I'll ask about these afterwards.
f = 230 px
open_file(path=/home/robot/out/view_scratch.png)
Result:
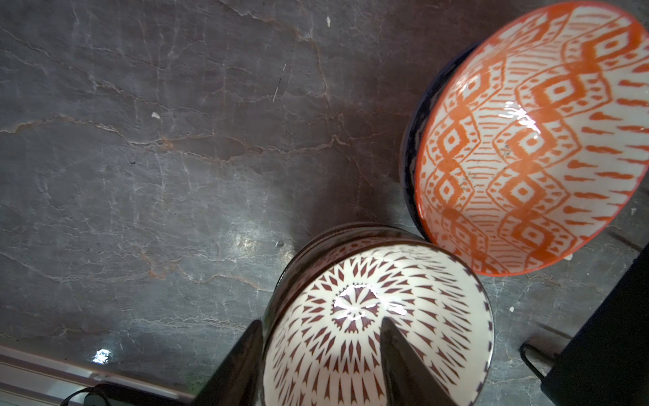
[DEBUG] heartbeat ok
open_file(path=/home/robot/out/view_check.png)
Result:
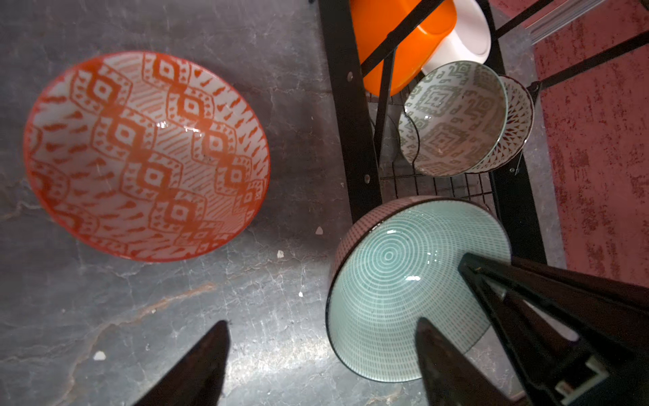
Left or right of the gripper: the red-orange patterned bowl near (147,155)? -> left
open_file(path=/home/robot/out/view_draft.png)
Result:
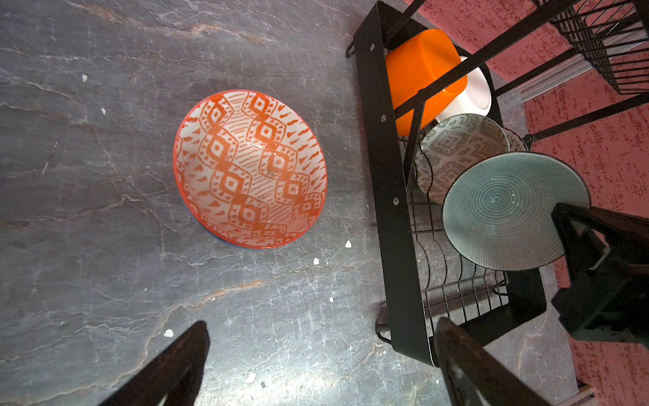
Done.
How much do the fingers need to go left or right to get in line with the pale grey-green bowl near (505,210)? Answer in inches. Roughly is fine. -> right by 8
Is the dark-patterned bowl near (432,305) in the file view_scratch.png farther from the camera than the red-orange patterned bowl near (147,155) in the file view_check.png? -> No
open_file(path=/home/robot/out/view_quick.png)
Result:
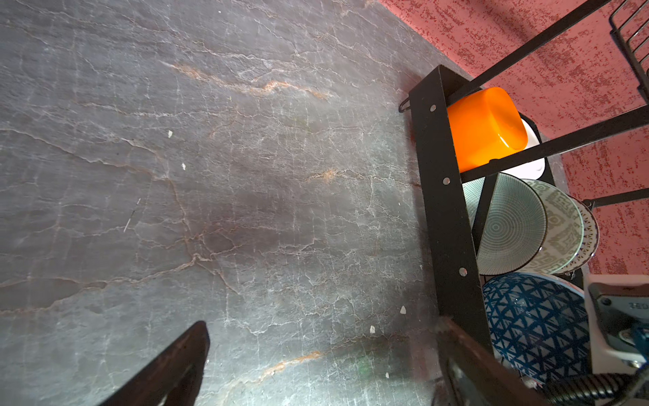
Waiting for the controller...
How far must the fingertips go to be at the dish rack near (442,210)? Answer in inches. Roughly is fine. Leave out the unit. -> 9
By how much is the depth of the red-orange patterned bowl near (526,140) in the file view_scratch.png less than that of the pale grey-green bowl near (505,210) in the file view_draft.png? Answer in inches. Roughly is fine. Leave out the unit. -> 4
